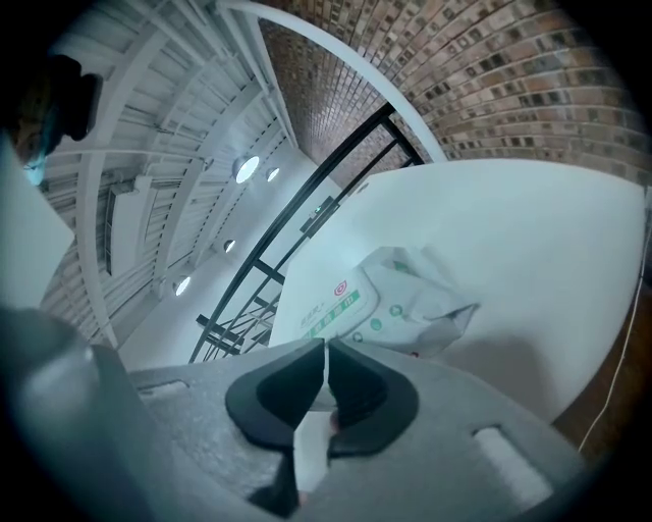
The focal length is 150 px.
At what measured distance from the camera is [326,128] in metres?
2.010

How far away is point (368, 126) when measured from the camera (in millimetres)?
807

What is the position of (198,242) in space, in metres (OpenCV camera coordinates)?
(-4.340, -0.673, 4.305)

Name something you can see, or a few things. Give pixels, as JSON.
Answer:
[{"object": "pack", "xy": [372, 301]}]

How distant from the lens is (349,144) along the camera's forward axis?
33.47 inches

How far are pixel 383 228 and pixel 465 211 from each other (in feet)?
0.514

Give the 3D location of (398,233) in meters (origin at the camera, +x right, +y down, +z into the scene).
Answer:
(0.122, -0.048, 0.249)

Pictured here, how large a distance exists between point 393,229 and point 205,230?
5749 millimetres

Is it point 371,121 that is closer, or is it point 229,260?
point 371,121

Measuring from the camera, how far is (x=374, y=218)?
361mm

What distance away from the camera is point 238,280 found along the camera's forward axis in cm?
119.5

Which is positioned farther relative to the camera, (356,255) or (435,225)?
(356,255)

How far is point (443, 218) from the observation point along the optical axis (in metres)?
0.184

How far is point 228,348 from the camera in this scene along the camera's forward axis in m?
1.725

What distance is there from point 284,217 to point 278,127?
430.9 cm

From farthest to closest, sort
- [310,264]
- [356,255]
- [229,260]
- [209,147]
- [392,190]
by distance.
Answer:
[229,260] → [209,147] → [310,264] → [392,190] → [356,255]

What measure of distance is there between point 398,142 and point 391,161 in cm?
78.6

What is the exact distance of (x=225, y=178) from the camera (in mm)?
3553
